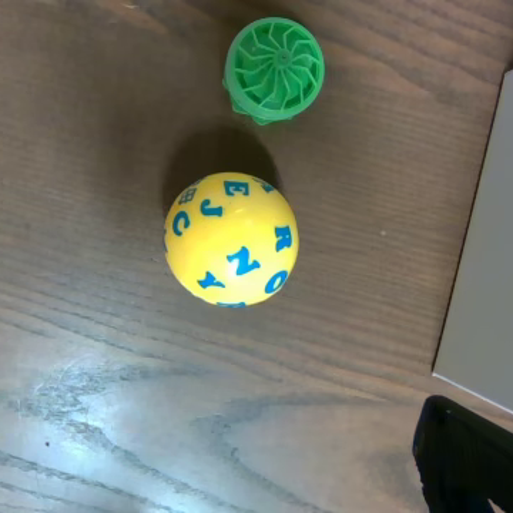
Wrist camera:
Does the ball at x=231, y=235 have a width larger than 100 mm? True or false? false
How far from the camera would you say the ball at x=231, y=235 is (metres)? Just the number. 0.200
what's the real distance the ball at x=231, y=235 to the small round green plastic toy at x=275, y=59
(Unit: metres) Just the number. 0.102
